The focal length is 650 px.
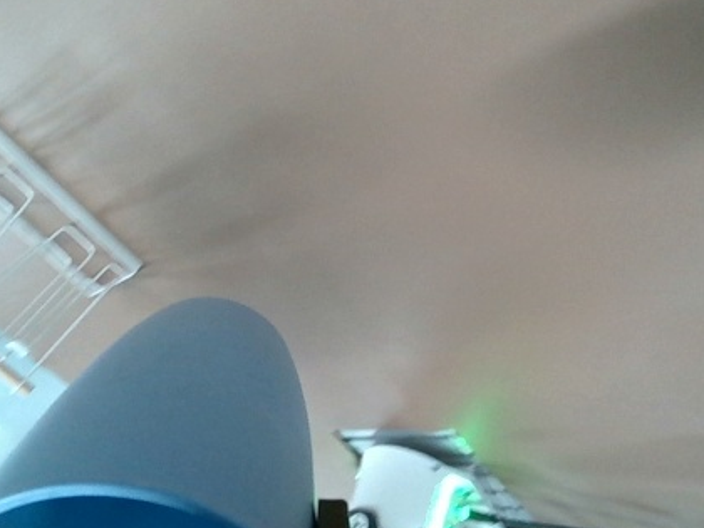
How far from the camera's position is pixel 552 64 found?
1.267 feet

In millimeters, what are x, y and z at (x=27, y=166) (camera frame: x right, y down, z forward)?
(-350, -104, 707)

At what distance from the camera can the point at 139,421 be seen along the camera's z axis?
0.130 metres

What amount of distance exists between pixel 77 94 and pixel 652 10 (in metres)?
0.481

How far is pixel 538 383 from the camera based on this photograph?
60.2 cm

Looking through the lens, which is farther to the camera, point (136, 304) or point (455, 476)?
point (136, 304)

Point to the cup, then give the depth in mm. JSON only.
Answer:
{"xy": [181, 450], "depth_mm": 124}

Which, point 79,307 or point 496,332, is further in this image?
point 79,307

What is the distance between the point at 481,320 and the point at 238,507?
1.571 ft

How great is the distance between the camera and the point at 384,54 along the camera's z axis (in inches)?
17.02

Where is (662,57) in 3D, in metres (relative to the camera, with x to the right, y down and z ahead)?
(0.170, -0.112, 0.357)

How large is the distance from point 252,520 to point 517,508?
0.765 m

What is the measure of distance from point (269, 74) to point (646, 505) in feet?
1.878

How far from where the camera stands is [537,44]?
0.382 m

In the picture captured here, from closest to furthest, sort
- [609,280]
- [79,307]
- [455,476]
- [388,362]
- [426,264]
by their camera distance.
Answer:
[609,280], [426,264], [388,362], [455,476], [79,307]

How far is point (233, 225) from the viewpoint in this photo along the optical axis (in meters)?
0.637

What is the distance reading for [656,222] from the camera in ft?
1.407

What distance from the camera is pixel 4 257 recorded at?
0.857 m
